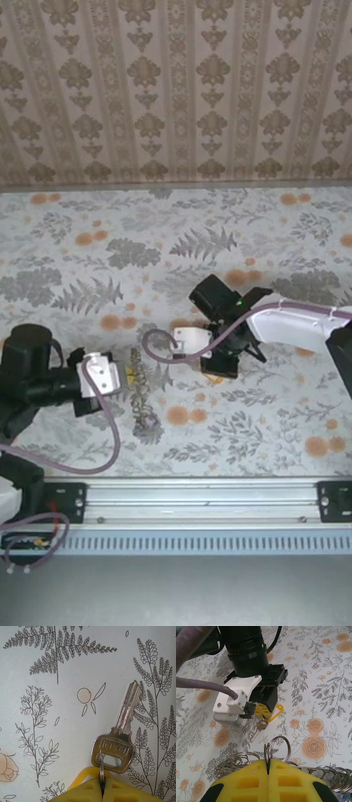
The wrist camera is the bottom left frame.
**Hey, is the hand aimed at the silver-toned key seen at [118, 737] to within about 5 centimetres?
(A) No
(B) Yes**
(B) Yes

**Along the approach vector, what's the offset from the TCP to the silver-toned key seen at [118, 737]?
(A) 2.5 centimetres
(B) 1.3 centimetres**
(B) 1.3 centimetres

